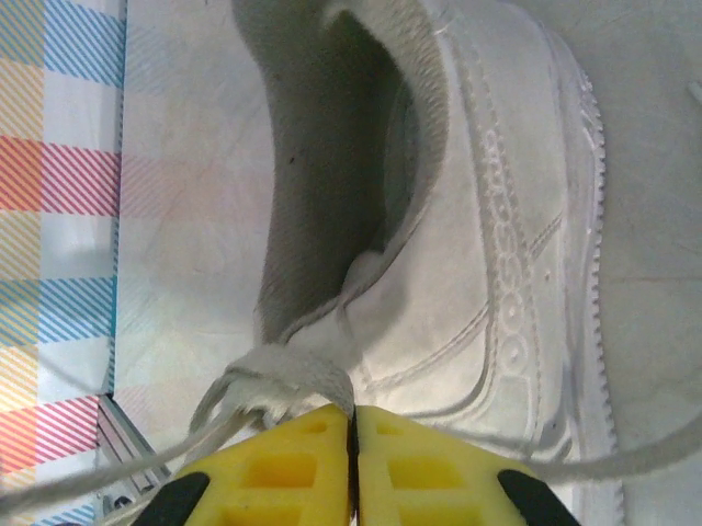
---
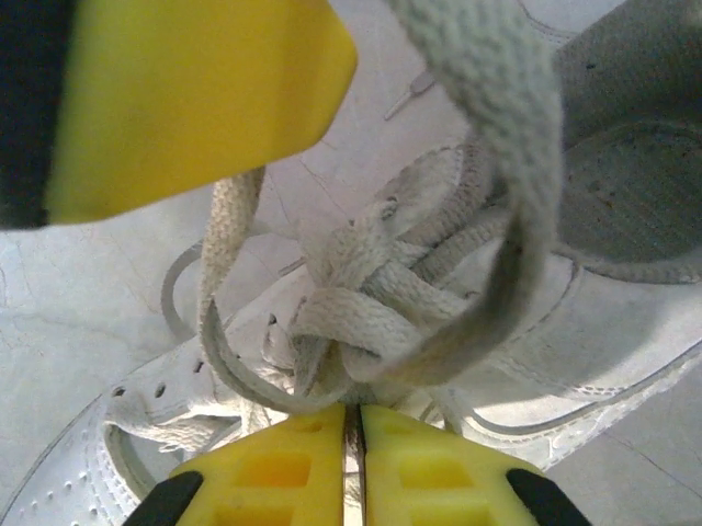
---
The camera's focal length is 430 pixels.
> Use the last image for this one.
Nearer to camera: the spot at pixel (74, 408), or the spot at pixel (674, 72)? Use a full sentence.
Measured from the camera, the closer of the spot at pixel (74, 408) and the spot at pixel (674, 72) is the spot at pixel (674, 72).
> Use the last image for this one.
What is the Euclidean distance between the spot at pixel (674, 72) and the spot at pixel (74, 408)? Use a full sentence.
The 3D distance between the spot at pixel (674, 72) and the spot at pixel (74, 408) comes to 0.249 m.
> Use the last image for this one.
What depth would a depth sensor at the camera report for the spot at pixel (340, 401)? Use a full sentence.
Looking through the camera, the spot at pixel (340, 401) is about 0.089 m away.
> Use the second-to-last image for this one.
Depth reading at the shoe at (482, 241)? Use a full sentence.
Along the camera's viewing axis, the shoe at (482, 241) is 0.099 m out.
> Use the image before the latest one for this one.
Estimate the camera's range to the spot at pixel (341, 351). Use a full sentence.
The camera is separated from the spot at pixel (341, 351) by 0.098 m.
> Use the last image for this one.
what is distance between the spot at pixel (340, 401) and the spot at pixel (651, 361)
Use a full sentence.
The straight-line distance between the spot at pixel (340, 401) and the spot at pixel (651, 361) is 0.060 m.
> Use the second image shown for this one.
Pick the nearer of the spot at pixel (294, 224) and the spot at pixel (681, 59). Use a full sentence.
Checking the spot at pixel (294, 224) against the spot at pixel (681, 59), the one with less depth is the spot at pixel (681, 59).
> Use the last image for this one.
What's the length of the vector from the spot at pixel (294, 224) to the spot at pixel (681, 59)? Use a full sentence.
The direct distance between the spot at pixel (294, 224) and the spot at pixel (681, 59) works out to 0.149 m.
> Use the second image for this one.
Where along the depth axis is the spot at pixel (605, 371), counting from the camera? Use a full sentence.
Along the camera's viewing axis, the spot at pixel (605, 371) is 0.079 m out.
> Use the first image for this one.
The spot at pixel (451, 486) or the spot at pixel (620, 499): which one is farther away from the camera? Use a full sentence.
Of the spot at pixel (451, 486) and the spot at pixel (620, 499), the camera is farther from the spot at pixel (620, 499).
